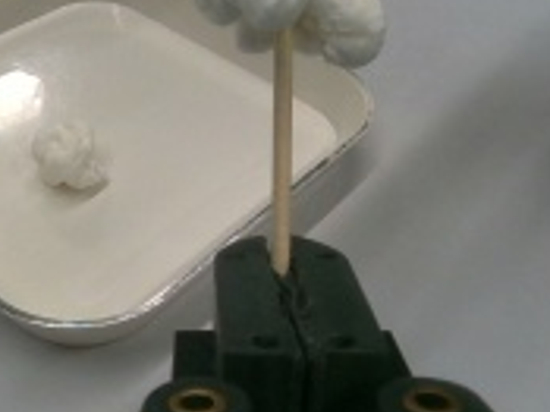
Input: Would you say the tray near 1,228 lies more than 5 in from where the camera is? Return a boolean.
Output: true
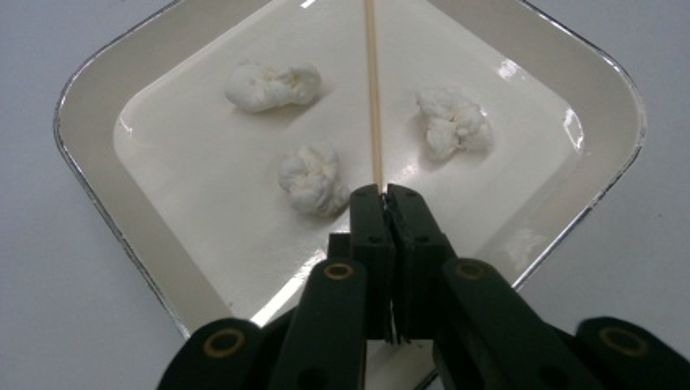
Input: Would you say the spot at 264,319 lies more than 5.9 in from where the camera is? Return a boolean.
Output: false
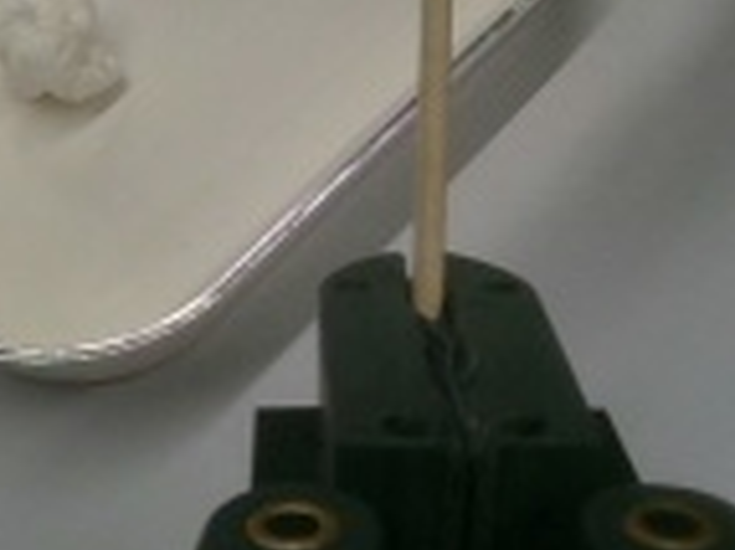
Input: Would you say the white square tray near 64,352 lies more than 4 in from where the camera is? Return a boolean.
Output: true
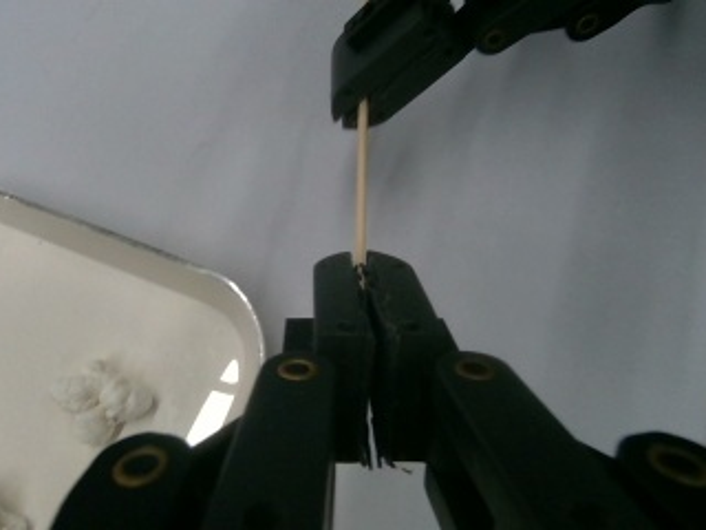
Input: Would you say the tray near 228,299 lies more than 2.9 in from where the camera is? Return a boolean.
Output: true
